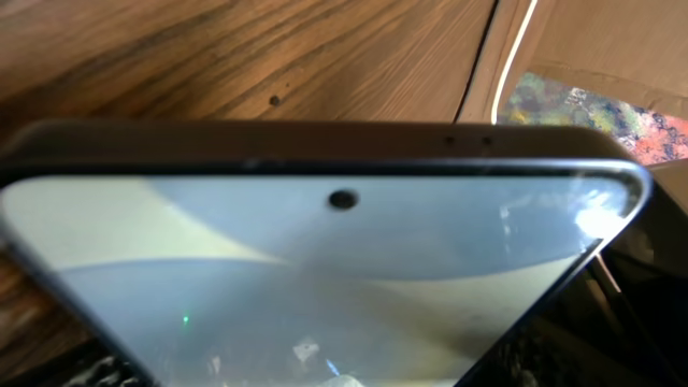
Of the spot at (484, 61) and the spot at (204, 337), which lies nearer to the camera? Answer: the spot at (204, 337)
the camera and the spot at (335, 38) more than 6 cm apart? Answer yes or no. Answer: yes
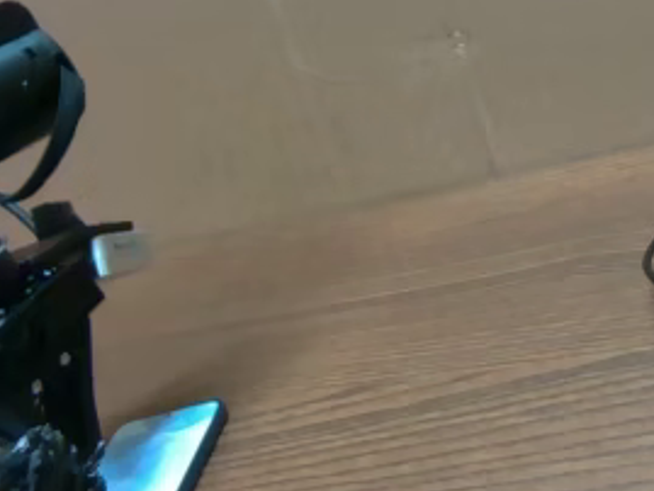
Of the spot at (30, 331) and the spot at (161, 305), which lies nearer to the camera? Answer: the spot at (30, 331)
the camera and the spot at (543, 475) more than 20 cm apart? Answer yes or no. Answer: yes
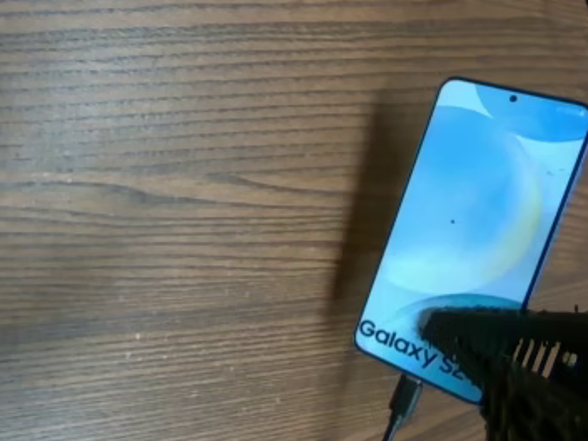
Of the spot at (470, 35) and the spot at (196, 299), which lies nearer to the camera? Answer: the spot at (196, 299)
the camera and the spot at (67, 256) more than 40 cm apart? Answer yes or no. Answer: no
